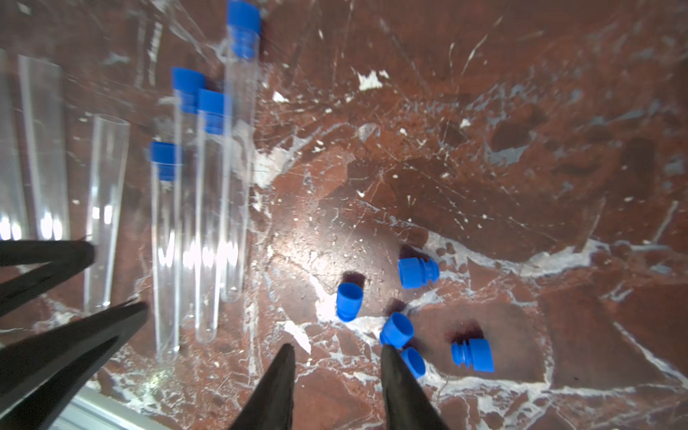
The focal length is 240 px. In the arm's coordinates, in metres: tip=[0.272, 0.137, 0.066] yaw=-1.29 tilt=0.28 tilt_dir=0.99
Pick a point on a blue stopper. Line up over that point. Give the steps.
Blue stopper: at (349, 293)
Where the gripper would land: (354, 281)
Error right in the image ≈ -0.001 m
Error up in the image ≈ -0.005 m
Image right, in the arm's axes = (cos(yaw), sin(yaw)) = (cos(-1.29), sin(-1.29)) = (0.277, -0.961)
Image up, in the arm's axes = (-sin(yaw), cos(yaw)) = (0.961, 0.277)
Move = error right × image right + error up × image up = -0.001 × (0.277, -0.961) + (-0.005) × (0.961, 0.277) = (-0.005, 0.000) m
Target = tip + move = (0.272, 0.137) + (-0.005, 0.000) = (0.267, 0.137) m
Distance to move = √((-0.005)² + 0.000²) = 0.005 m
Lined up to begin with (within 0.02 m)? 0.005 < 0.02, so yes
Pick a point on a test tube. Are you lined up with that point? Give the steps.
Test tube: at (111, 129)
Where the gripper would land: (354, 281)
Error right in the image ≈ -0.162 m
Error up in the image ≈ 0.084 m
Image right, in the arm's axes = (cos(yaw), sin(yaw)) = (cos(-1.29), sin(-1.29)) = (0.277, -0.961)
Image up, in the arm's axes = (-sin(yaw), cos(yaw)) = (0.961, 0.277)
Move = error right × image right + error up × image up = -0.162 × (0.277, -0.961) + 0.084 × (0.961, 0.277) = (0.036, 0.179) m
Target = tip + move = (0.272, 0.137) + (0.036, 0.179) = (0.308, 0.316) m
Distance to move = √(0.036² + 0.179²) = 0.183 m
Lined up (within 0.02 m)? 0.183 ≥ 0.02, so no
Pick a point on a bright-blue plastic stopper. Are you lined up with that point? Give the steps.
Bright-blue plastic stopper: at (419, 272)
Where the gripper would land: (354, 281)
Error right in the image ≈ 0.036 m
Error up in the image ≈ 0.014 m
Image right, in the arm's axes = (cos(yaw), sin(yaw)) = (cos(-1.29), sin(-1.29)) = (0.277, -0.961)
Image up, in the arm's axes = (-sin(yaw), cos(yaw)) = (0.961, 0.277)
Move = error right × image right + error up × image up = 0.036 × (0.277, -0.961) + 0.014 × (0.961, 0.277) = (0.023, -0.031) m
Target = tip + move = (0.272, 0.137) + (0.023, -0.031) = (0.295, 0.106) m
Distance to move = √(0.023² + (-0.031)²) = 0.039 m
Lined up (within 0.02 m)? 0.039 ≥ 0.02, so no
